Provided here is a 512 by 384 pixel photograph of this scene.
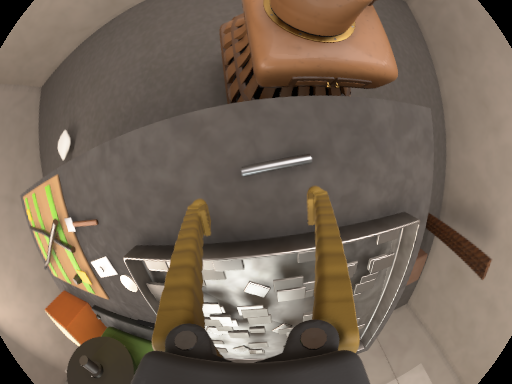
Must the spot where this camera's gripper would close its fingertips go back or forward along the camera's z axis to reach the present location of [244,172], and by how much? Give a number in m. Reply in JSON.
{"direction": "forward", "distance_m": 0.059}

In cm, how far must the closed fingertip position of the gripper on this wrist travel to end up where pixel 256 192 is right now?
8.8

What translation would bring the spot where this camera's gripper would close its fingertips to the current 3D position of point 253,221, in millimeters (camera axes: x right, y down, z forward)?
(-7, 36, 101)

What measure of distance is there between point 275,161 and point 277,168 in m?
0.01

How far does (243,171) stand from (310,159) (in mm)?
115

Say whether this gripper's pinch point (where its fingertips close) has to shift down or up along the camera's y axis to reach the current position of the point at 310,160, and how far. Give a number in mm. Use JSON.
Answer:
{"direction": "up", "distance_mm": 73}

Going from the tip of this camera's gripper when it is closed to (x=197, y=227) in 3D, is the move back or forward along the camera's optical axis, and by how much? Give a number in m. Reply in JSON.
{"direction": "back", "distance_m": 0.070}

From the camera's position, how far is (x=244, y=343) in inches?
17.64

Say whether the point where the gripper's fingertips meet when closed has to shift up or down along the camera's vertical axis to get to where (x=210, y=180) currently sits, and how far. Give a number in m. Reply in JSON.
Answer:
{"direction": "up", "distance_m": 0.041}

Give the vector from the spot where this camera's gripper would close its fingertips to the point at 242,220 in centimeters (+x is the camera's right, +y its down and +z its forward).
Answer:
(-2.8, 3.4, 10.1)

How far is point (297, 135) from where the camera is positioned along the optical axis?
29.2cm

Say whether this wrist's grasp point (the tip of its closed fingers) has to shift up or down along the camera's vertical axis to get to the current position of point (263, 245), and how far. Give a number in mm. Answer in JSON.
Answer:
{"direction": "down", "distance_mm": 78}

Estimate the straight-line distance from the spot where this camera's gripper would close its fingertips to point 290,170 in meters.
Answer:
0.11

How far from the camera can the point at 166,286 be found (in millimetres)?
80

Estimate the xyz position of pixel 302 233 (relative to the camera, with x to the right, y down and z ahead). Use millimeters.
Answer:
(92, 82, 335)

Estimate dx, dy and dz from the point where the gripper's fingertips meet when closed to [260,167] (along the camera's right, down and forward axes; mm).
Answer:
(5, -60, 57)

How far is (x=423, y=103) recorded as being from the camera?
33.57 inches

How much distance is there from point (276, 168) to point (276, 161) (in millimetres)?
12

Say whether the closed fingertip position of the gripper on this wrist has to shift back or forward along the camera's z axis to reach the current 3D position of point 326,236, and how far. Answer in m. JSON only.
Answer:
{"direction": "back", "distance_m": 0.118}

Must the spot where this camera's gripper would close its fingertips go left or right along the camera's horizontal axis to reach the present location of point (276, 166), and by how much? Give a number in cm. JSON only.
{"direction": "right", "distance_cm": 3.2}
